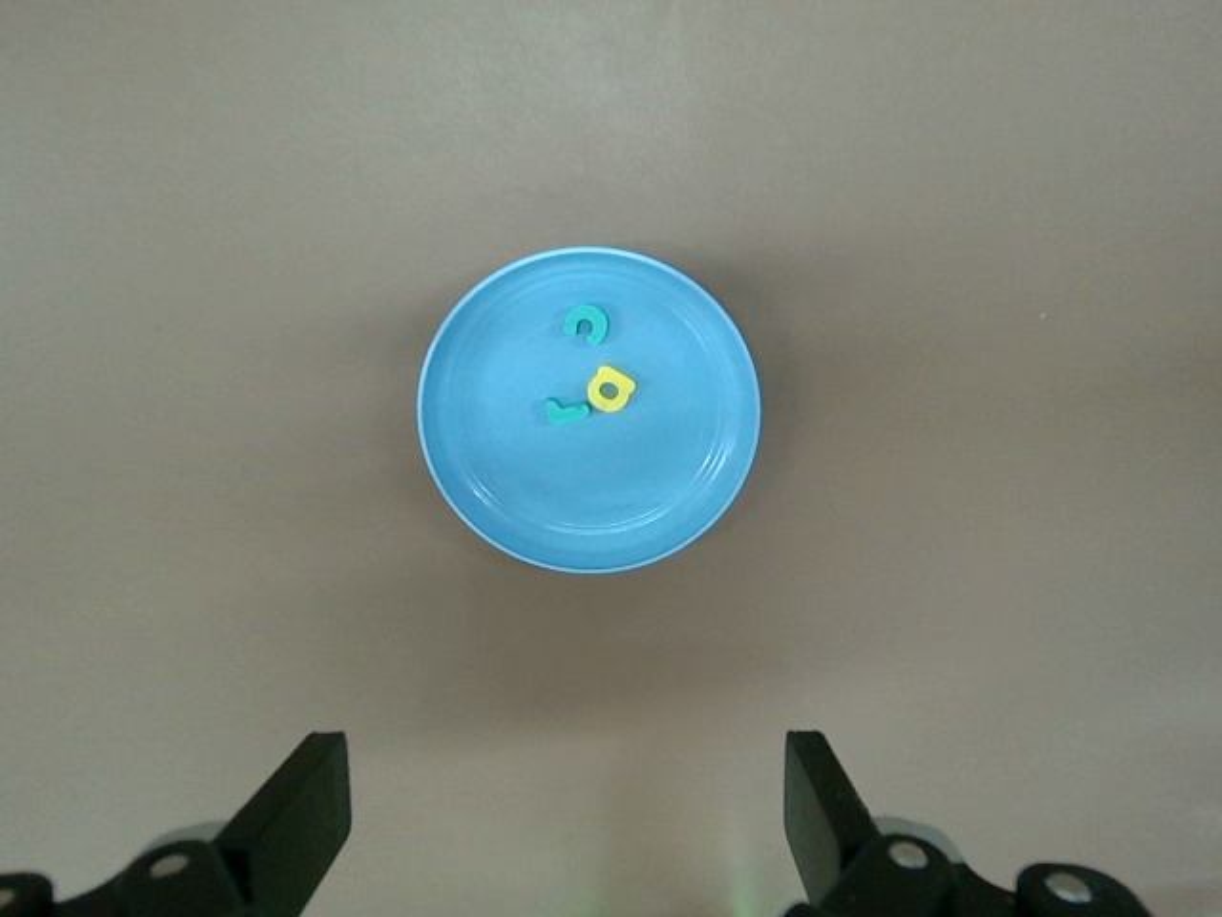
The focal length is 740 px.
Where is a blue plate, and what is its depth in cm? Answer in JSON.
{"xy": [604, 491], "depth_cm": 46.1}
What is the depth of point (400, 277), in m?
0.416
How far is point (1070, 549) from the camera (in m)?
0.498
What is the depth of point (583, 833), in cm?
57.5
